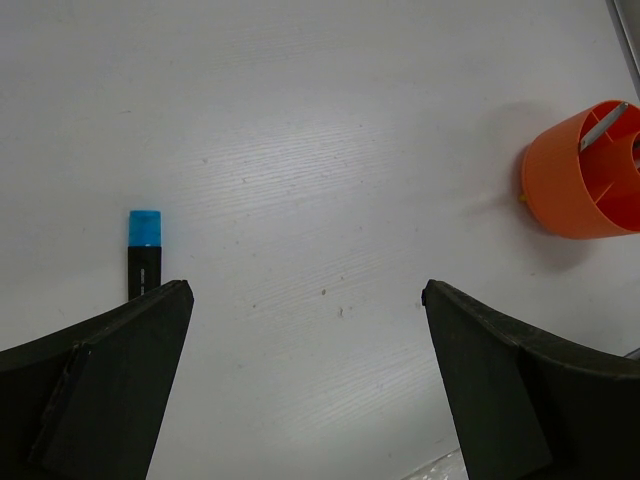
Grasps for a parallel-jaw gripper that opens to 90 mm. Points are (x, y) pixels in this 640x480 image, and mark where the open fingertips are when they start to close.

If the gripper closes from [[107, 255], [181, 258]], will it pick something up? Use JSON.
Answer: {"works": true}

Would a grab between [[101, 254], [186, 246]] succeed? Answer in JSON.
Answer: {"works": true}

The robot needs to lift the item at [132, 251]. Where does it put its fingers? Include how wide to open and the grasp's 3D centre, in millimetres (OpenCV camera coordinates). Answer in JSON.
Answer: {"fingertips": [[114, 251], [175, 252]], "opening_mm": 50, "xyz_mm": [-157, 6, 344]}

